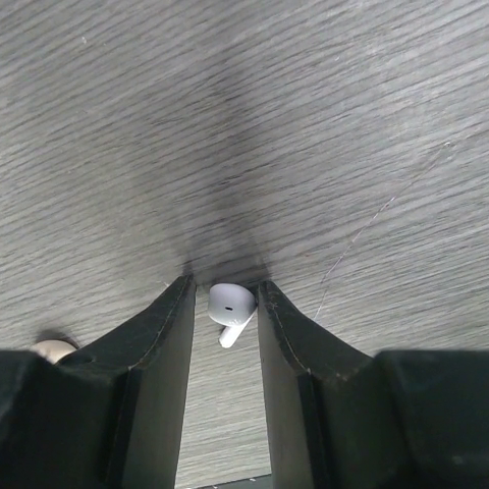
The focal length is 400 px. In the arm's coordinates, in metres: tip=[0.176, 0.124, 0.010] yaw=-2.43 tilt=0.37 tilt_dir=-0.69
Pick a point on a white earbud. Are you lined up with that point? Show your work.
White earbud: at (231, 305)
Spot straight below the gripper: (224, 292)
Error right in the picture ~ 0.004 m
Error up in the picture ~ -0.002 m
Picture right, in the arm's axes = (cos(yaw), sin(yaw)) = (cos(-2.43), sin(-2.43)) = (-0.757, -0.653)
Picture up, in the arm's axes = (-sin(yaw), cos(yaw)) = (0.653, -0.757)
Move = error right * picture right + error up * picture up = 0.004 * (-0.757, -0.653) + (-0.002) * (0.653, -0.757) = (-0.004, -0.001) m
New position = tip + move = (0.176, 0.124) + (-0.004, -0.001) = (0.172, 0.123) m
Length of the move = sqrt((-0.004)**2 + (-0.001)**2) = 0.004 m
Lined up (within 0.02 m)? 0.004 < 0.02, so yes
